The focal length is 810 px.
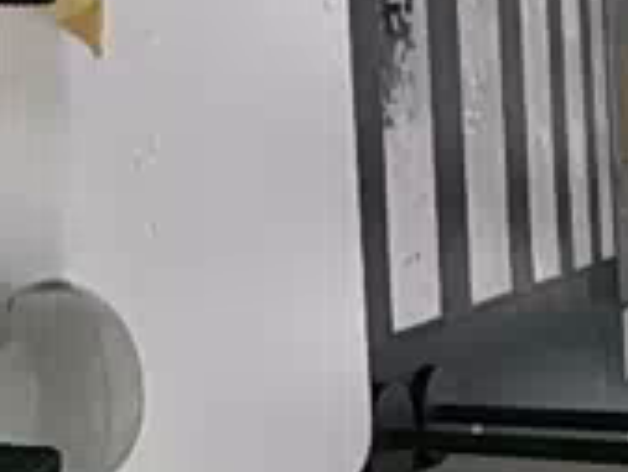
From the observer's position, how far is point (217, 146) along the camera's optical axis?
0.423m

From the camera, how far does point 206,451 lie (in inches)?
16.13

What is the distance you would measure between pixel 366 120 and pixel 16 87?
2.042 m

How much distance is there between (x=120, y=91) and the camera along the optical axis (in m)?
0.362

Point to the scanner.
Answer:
(79, 388)

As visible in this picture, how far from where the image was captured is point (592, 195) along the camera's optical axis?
17.450 feet

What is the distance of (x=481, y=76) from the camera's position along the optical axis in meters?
3.274

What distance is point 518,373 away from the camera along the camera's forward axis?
11.861ft

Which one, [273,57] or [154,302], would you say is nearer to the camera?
[154,302]

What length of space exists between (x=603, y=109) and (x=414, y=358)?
394.4 cm

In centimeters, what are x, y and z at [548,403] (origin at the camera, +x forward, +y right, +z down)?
(405.2, 118.8, 84.7)

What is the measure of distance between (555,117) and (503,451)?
109.03 inches

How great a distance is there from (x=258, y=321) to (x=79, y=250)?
0.449 ft

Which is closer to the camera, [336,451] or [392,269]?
[336,451]

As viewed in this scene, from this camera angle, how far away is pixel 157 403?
1.244 ft

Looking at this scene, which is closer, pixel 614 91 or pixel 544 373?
pixel 544 373

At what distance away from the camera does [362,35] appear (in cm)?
230.5

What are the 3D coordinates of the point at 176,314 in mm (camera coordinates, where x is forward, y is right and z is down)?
(392, -66, 37)
